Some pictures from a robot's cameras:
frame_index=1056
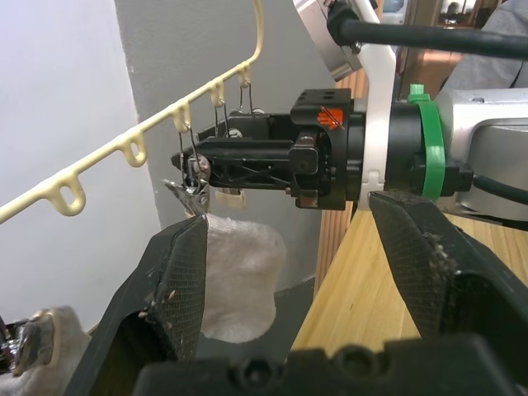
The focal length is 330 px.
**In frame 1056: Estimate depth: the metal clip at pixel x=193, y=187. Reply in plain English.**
The metal clip at pixel x=193, y=187 lies at roughly 15.4 centimeters from the camera.

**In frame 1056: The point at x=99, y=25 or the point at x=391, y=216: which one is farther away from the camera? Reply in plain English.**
Between the point at x=99, y=25 and the point at x=391, y=216, the greater distance from the camera belongs to the point at x=99, y=25.

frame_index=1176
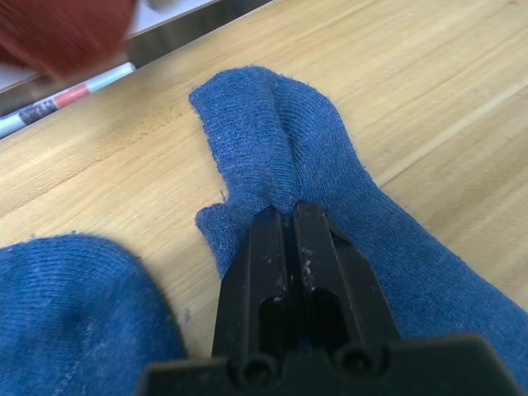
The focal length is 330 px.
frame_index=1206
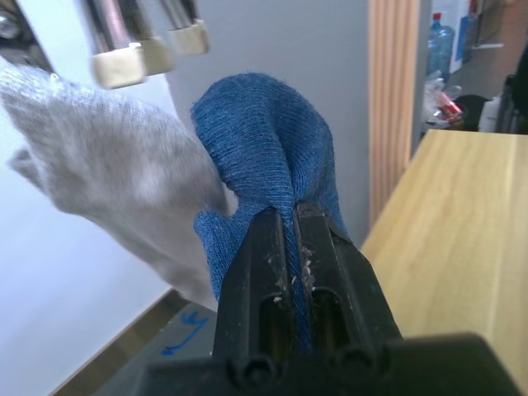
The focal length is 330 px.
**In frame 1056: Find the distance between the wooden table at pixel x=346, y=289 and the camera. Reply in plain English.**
The distance from the camera to the wooden table at pixel x=346, y=289 is 36.2 centimeters.

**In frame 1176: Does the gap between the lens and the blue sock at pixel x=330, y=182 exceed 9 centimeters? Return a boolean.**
true

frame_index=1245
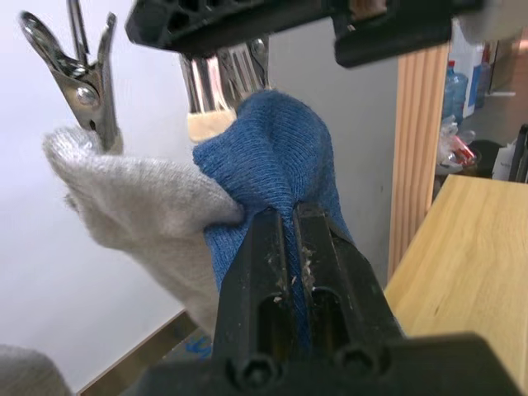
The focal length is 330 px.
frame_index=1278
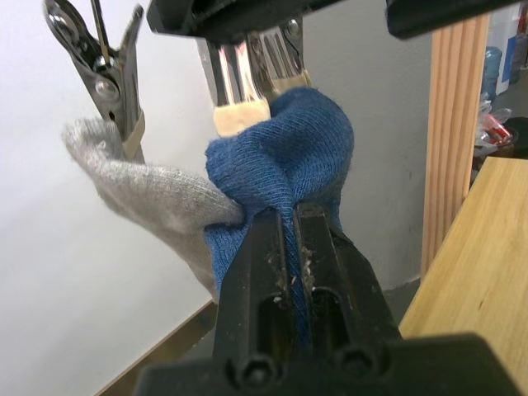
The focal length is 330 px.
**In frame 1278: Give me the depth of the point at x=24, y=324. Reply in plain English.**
The estimated depth of the point at x=24, y=324 from the camera is 73.5 centimeters.

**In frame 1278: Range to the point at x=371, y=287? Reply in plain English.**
Along the camera's viewing axis, the point at x=371, y=287 is 6.8 centimeters out.

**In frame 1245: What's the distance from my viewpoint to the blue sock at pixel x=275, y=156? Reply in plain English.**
The depth at the blue sock at pixel x=275, y=156 is 10.4 centimeters.

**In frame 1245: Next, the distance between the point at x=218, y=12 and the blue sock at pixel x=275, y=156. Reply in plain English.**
From the point at x=218, y=12 to the blue sock at pixel x=275, y=156 it is 4.3 centimeters.

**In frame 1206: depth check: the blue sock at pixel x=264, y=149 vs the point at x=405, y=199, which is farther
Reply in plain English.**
Between the point at x=405, y=199 and the blue sock at pixel x=264, y=149, the one that lies farther from the camera is the point at x=405, y=199.

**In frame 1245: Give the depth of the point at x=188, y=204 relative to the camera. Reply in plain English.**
From where the picture was taken, the point at x=188, y=204 is about 9.4 centimeters away.

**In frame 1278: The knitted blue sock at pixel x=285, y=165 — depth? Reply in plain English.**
The camera is separated from the knitted blue sock at pixel x=285, y=165 by 10.4 centimeters.

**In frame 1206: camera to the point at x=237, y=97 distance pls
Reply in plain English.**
The point at x=237, y=97 has a depth from the camera of 10.5 centimeters.

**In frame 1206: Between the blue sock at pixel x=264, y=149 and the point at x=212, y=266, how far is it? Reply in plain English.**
The estimated distance from the blue sock at pixel x=264, y=149 to the point at x=212, y=266 is 3.9 centimeters.

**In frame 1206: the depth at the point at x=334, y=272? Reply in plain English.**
From where the picture was taken, the point at x=334, y=272 is about 6.6 centimeters away.

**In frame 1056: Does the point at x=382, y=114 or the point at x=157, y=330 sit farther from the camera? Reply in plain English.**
Depth comparison of the point at x=382, y=114 and the point at x=157, y=330: the farther is the point at x=382, y=114.

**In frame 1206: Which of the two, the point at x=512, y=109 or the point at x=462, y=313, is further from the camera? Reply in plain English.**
In terms of distance to the camera, between the point at x=512, y=109 and the point at x=462, y=313 the larger belongs to the point at x=512, y=109.

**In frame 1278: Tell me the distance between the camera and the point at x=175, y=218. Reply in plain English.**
The depth of the point at x=175, y=218 is 9.7 centimeters.

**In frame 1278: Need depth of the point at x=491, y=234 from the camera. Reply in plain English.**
The z-distance from the camera to the point at x=491, y=234 is 26.5 centimeters.

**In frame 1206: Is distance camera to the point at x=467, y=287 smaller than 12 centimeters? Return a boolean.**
false

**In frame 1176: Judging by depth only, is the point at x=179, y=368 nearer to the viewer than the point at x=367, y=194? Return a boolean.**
true

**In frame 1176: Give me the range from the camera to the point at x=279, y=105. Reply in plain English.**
The range from the camera to the point at x=279, y=105 is 11.7 centimeters.

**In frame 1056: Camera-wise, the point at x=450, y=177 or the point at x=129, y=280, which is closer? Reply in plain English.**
The point at x=450, y=177 and the point at x=129, y=280 differ in depth, and the closer of them is the point at x=129, y=280.

